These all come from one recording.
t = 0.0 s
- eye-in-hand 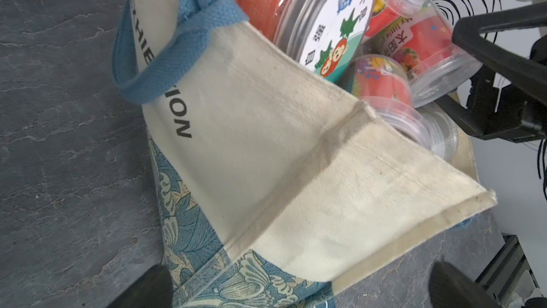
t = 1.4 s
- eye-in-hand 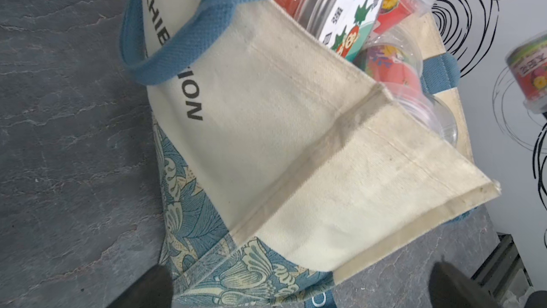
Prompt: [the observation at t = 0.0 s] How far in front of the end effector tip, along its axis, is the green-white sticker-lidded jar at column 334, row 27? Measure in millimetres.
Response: approximately 90 millimeters

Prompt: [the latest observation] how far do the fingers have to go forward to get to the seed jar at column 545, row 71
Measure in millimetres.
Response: approximately 228 millimeters

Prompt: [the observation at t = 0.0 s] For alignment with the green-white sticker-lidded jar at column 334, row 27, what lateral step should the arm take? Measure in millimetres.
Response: right by 19 millimeters

